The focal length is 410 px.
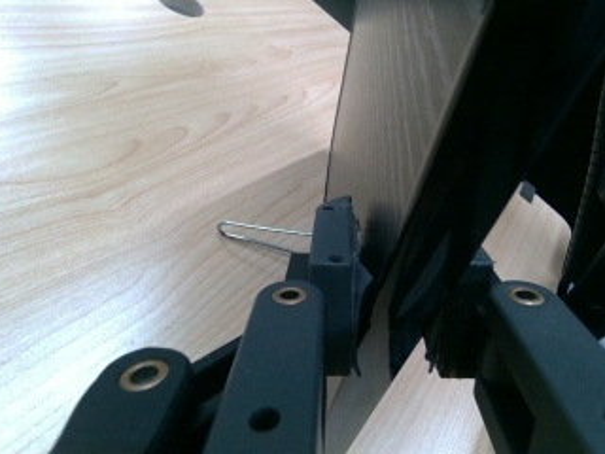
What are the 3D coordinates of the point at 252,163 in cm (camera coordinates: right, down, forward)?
(-4.1, -5.3, 35.0)

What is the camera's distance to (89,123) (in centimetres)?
30.7

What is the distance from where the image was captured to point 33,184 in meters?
0.261

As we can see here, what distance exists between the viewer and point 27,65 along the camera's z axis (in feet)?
1.043

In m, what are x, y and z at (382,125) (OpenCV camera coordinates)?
(0.022, -0.028, 0.111)

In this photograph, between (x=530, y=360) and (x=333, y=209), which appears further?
(x=333, y=209)

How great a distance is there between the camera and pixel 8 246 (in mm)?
233

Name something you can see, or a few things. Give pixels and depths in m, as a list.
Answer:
- board (403, 122): 0.082 m

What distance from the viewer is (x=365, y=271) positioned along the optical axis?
9.5cm

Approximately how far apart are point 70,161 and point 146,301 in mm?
112

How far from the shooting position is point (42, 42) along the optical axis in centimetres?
33.9

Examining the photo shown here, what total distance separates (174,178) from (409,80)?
0.826ft

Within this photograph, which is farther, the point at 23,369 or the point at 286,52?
the point at 286,52

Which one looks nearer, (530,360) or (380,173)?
(530,360)

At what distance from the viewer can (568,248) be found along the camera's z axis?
1.507ft

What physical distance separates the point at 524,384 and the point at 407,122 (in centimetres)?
5.1

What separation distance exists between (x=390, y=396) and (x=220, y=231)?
0.526ft

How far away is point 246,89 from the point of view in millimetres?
412
